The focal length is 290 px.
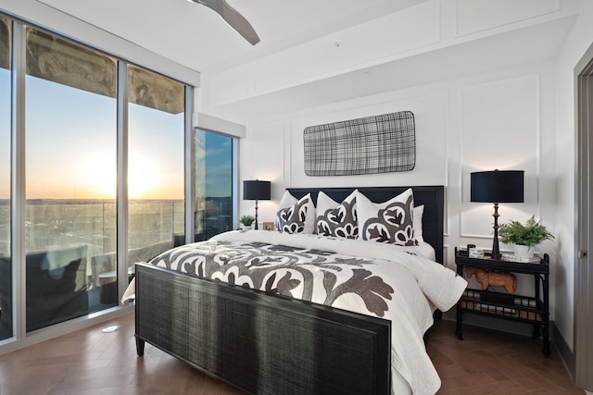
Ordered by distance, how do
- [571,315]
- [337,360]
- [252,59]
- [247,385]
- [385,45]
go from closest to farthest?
[337,360] < [247,385] < [571,315] < [385,45] < [252,59]

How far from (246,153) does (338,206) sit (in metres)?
2.05

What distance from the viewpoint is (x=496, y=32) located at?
2.30m

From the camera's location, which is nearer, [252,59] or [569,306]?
[569,306]

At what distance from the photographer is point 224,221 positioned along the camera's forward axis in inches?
185

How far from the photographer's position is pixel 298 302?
5.20 feet

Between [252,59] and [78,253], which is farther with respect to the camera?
[252,59]

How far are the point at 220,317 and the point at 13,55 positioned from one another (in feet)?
9.46

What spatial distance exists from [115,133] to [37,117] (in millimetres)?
693

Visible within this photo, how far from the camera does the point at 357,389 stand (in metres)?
1.36

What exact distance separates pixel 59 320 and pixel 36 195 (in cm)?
123

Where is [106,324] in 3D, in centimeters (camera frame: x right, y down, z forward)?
(-197, 132, 304)

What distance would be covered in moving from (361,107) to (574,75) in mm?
2000

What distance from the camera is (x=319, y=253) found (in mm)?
2289

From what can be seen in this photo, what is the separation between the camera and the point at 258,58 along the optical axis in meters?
3.64

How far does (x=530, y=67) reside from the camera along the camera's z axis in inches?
109

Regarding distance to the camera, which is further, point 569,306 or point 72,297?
point 72,297

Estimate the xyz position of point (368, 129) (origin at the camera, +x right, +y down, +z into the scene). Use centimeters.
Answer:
(89, -84, 364)

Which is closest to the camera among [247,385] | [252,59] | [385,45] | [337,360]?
[337,360]

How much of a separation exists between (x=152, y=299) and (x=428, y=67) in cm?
322

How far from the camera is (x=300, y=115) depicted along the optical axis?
13.9 ft

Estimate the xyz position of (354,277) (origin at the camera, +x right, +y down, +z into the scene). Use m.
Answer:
(0.32, 0.44, 1.63)

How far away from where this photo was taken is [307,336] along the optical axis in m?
1.52
